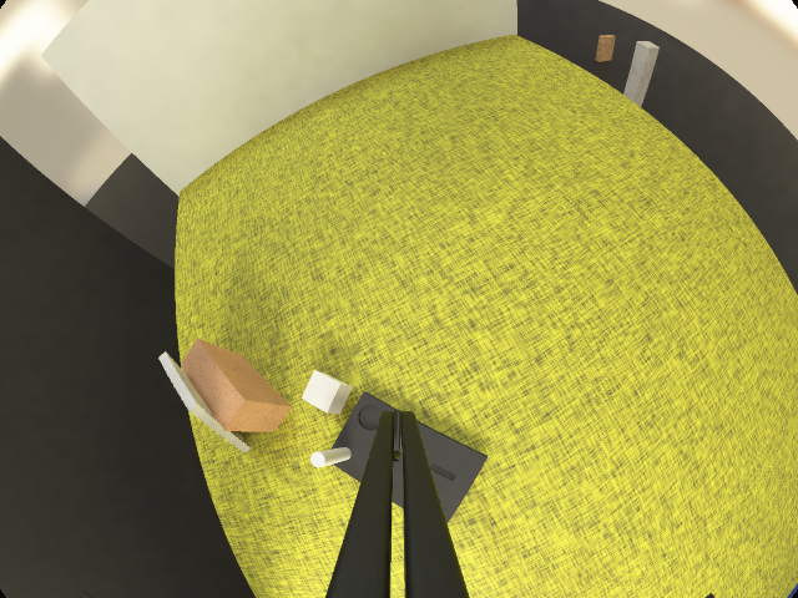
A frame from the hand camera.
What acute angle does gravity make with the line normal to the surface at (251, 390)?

90 deg

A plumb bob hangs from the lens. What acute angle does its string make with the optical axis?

25 deg

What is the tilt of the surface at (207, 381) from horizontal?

0 deg

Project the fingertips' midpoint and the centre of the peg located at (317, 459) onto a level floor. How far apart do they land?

10 cm

